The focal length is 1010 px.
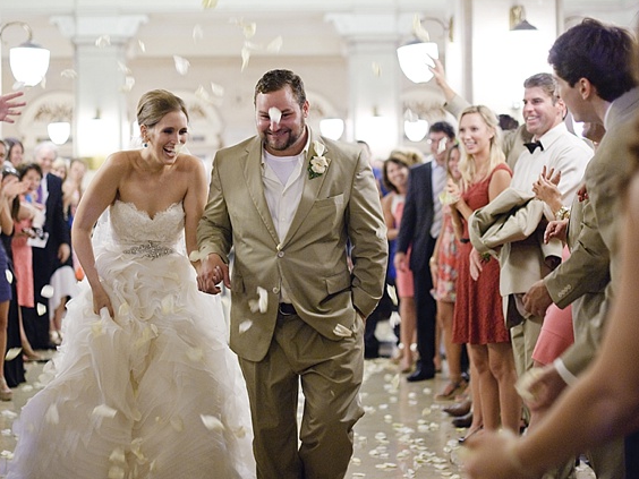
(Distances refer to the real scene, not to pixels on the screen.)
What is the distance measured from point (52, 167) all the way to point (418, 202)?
437cm

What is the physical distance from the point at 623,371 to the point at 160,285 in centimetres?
325

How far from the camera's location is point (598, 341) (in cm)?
285

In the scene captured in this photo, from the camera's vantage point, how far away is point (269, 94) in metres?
3.92

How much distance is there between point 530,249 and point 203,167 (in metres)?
1.52

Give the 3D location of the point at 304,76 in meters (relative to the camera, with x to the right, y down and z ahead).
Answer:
(-0.34, -3.64, 22.61)

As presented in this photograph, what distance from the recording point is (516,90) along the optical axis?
8077 millimetres

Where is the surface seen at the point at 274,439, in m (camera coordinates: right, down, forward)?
(-0.18, 0.80, 4.05)

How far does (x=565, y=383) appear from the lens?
230cm

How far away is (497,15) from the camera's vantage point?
27.3 feet

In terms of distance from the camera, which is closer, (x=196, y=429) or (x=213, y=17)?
(x=196, y=429)

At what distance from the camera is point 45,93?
22050 millimetres

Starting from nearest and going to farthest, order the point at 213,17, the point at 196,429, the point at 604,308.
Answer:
the point at 604,308 → the point at 196,429 → the point at 213,17

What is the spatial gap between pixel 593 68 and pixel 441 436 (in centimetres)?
327

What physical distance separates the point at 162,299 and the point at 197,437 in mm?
638

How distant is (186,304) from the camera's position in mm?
4572

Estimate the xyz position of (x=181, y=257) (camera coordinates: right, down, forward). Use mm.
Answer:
(-632, 83, 4654)

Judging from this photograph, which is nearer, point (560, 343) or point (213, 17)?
point (560, 343)

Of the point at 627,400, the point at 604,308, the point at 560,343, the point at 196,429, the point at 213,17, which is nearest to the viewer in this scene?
the point at 627,400

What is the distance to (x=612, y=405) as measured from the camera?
1.56m

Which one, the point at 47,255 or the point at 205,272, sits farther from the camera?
the point at 47,255

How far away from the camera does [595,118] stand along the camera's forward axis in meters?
3.06

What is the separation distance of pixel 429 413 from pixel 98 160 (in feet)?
31.8
